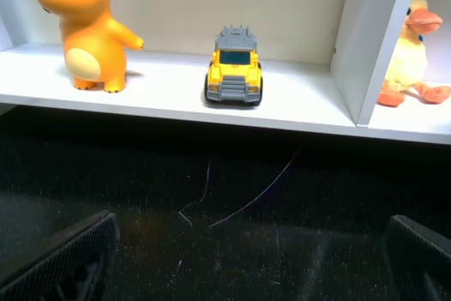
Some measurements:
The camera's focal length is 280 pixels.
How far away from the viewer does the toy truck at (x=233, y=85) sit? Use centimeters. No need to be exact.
The camera is separated from the toy truck at (x=233, y=85) by 29 centimeters.
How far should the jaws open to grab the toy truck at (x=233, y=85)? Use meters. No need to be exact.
Edge to edge, the toy truck at (x=233, y=85) spans 0.05 meters.
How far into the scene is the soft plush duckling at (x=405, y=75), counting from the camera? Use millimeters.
The soft plush duckling at (x=405, y=75) is at a depth of 331 millimeters.
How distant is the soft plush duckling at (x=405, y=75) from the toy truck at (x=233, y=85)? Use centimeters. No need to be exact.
The soft plush duckling at (x=405, y=75) lies at a distance from the toy truck at (x=233, y=85) of about 21 centimeters.
